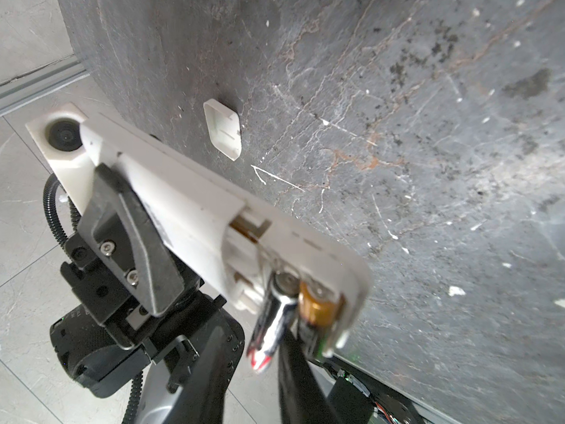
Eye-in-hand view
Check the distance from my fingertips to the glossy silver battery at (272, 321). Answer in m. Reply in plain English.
Close to 0.025 metres.

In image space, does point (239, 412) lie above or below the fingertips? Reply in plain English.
In the photo, point (239, 412) is below the fingertips.

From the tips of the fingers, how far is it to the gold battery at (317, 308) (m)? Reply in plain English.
The gap is 0.044 metres.

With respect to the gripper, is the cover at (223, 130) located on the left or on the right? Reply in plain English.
Left!

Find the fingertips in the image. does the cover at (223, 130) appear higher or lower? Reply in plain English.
The cover at (223, 130) is higher in the image.

